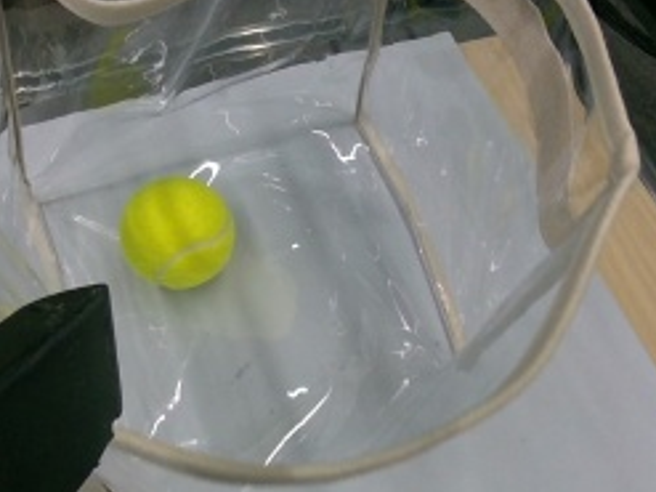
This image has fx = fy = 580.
Give the depth of the bag near (272, 78) relative to the camera.
Options: 43.4 centimeters | 70.9 centimeters | 16.3 centimeters | 26.6 centimeters
Answer: 43.4 centimeters
Set the gripper width for the tennis ball near (176, 222): how wide is it?
Options: 6.5 centimeters | 10.2 centimeters
Answer: 6.5 centimeters
distance the bag near (272, 78) and the tennis ball near (176, 222)
Options: 33.8 centimeters | 23.6 centimeters | 16.5 centimeters
Answer: 16.5 centimeters
